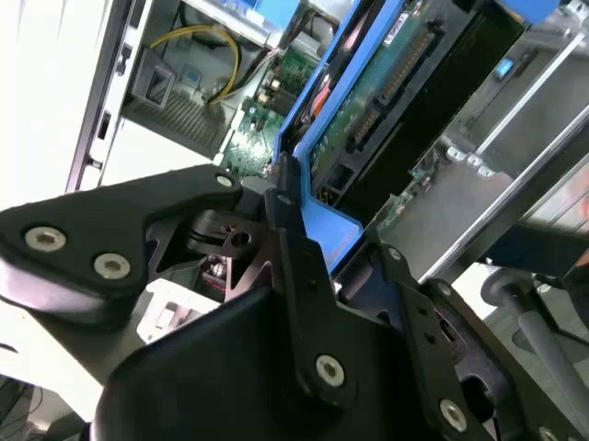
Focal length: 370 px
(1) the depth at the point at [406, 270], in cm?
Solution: Roughly 11.9 cm
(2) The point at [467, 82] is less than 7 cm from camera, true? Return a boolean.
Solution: False
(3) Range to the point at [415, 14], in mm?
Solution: Roughly 117 mm
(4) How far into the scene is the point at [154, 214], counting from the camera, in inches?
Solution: Roughly 3.3 in
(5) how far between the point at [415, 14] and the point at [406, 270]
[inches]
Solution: Roughly 3.3 in
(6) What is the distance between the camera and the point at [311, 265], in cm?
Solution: Roughly 8.8 cm
